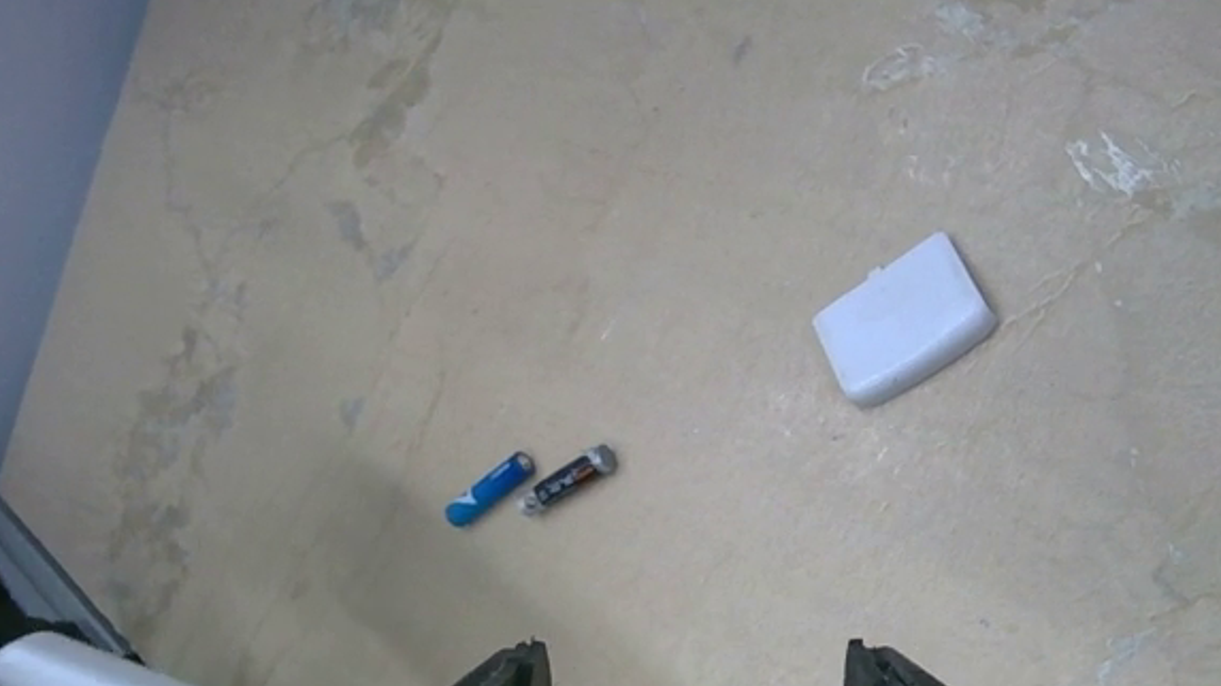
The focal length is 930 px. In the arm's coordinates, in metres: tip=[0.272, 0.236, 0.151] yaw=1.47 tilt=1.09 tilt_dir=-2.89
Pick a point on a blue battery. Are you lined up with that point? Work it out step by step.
Blue battery: at (501, 482)
Going straight down, the gripper lands at: (966, 636)
Gap right in the image ≈ -0.173 m
Gap up in the image ≈ 0.058 m
Image right, in the arm's axes = (cos(yaw), sin(yaw)) = (cos(1.47), sin(1.47)) = (0.101, 0.995)
Image up, in the arm's axes = (-sin(yaw), cos(yaw)) = (-0.995, 0.101)
Move = gap right * image right + gap up * image up = -0.173 * (0.101, 0.995) + 0.058 * (-0.995, 0.101) = (-0.075, -0.166) m
New position = tip + move = (0.272, 0.236) + (-0.075, -0.166) = (0.197, 0.070) m
Distance to move = sqrt((-0.075)^2 + (-0.166)^2) = 0.182 m
Lined up (within 0.02 m)? 0.182 >= 0.02, so no
